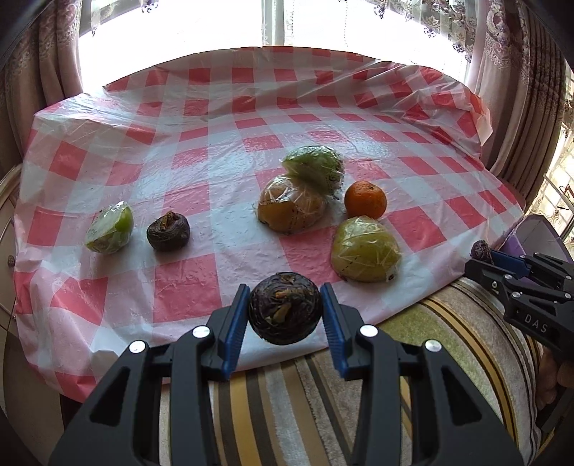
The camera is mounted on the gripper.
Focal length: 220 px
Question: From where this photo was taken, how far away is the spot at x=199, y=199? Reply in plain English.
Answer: From the viewpoint of this photo, the spot at x=199, y=199 is 9.0 in away.

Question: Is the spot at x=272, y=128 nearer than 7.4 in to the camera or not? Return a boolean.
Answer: False

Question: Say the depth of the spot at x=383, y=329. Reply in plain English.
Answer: Judging by eye, the spot at x=383, y=329 is 5.3 in from the camera.

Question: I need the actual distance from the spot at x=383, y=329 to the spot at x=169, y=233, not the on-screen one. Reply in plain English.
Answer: The 3D distance between the spot at x=383, y=329 and the spot at x=169, y=233 comes to 7.3 in.

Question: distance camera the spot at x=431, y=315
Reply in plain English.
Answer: Relative to the camera, the spot at x=431, y=315 sits at a depth of 5.3 in.

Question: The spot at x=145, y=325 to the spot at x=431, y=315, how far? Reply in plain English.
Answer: Between the spot at x=145, y=325 and the spot at x=431, y=315, the distance is 8.5 in.

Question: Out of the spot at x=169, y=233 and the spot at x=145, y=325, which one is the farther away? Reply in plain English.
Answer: Ranking the spot at x=169, y=233 and the spot at x=145, y=325 by depth, the farther comes out as the spot at x=169, y=233.

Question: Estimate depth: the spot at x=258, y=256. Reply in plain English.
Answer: The distance between the lens and the spot at x=258, y=256 is 7.0 in.

